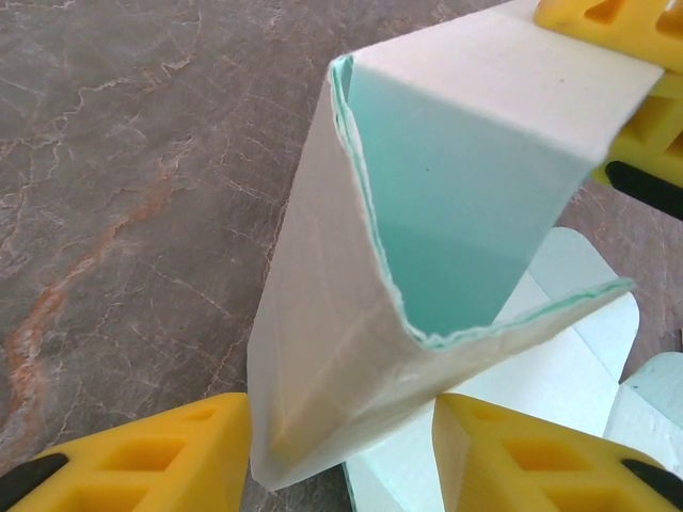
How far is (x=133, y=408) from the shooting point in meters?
0.119

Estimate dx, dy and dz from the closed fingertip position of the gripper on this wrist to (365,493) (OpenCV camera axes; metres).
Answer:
(0.009, 0.044, 0.046)

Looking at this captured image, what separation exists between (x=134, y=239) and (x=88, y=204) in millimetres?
18

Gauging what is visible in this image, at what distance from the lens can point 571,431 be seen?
72 mm

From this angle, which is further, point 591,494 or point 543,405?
point 543,405

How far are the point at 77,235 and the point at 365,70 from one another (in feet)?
0.363

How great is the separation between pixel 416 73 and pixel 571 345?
20.7 centimetres

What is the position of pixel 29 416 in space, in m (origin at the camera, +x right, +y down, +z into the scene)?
(-0.079, 0.041, 0.108)

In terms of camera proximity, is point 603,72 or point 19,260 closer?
point 603,72

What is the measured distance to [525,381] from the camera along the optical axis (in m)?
0.196

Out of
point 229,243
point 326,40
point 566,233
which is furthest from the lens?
point 566,233

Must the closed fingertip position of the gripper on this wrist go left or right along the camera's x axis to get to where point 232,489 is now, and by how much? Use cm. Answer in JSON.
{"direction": "left", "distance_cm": 2.1}

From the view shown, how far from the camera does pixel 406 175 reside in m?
0.064

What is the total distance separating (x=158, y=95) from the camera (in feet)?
0.532

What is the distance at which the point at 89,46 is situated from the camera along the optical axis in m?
0.157

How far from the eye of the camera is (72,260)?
126 millimetres

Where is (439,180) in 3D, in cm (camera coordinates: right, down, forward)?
(1.5, -1.1, 6.2)

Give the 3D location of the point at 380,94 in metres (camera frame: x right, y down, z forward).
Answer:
(0.006, -0.024, 0.061)

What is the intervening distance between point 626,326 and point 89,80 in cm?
29.9

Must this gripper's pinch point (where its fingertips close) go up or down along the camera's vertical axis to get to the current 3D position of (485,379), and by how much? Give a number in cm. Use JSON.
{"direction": "down", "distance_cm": 2.0}

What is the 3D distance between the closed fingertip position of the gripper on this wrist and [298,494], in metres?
0.055

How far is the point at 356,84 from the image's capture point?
62 mm

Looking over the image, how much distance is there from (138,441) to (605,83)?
98 millimetres

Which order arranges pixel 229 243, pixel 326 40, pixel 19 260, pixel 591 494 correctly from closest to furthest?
pixel 591 494 < pixel 19 260 < pixel 229 243 < pixel 326 40

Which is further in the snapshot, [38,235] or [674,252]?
[674,252]

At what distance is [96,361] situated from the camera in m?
0.119

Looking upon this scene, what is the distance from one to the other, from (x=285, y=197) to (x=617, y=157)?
115 mm
